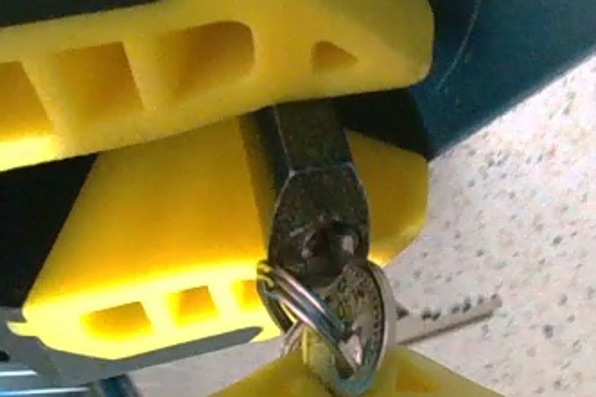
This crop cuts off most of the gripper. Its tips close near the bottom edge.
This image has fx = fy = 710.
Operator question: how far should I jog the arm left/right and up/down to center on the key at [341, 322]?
left: 0.1 cm; up: 1.7 cm
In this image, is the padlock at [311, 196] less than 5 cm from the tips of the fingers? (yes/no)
yes
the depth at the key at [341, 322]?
8.0 cm
